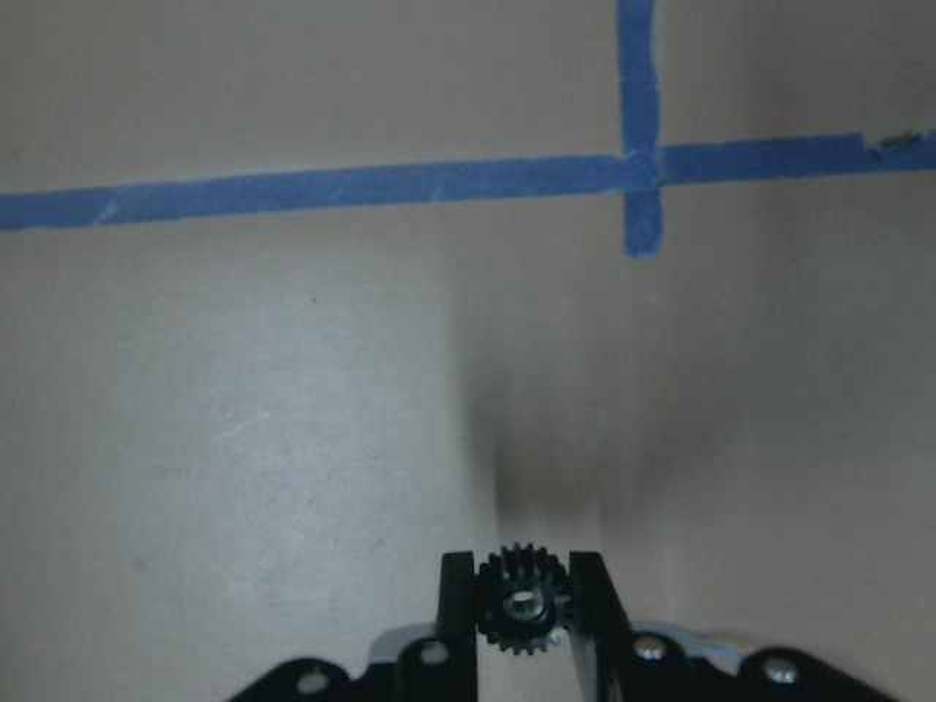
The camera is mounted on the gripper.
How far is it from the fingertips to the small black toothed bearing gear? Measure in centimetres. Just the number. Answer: 1.5
